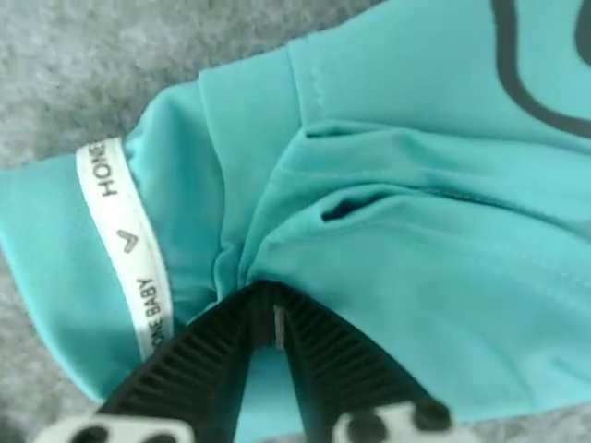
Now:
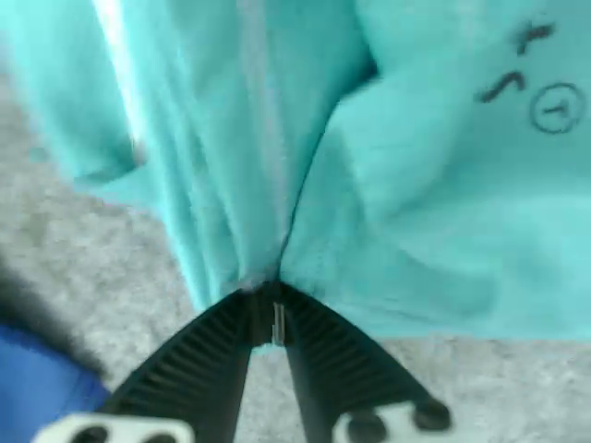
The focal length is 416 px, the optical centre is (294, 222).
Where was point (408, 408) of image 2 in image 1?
on the gripper
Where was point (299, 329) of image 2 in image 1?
on the gripper
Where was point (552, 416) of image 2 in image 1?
out of view
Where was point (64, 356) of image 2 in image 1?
out of view
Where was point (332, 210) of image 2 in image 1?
hidden
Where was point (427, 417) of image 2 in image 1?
on the gripper
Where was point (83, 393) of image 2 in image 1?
out of view
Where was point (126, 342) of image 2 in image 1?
out of view
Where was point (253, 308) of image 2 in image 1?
on the gripper
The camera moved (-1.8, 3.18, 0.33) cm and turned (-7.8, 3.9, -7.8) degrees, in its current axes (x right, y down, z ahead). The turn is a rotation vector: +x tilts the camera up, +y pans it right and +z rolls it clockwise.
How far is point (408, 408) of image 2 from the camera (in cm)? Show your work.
In image 1: it moves with the camera, so can't triangulate
Depth ≈ 7.7 cm
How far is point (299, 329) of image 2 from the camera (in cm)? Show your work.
In image 1: it moves with the camera, so can't triangulate
Depth ≈ 10.7 cm
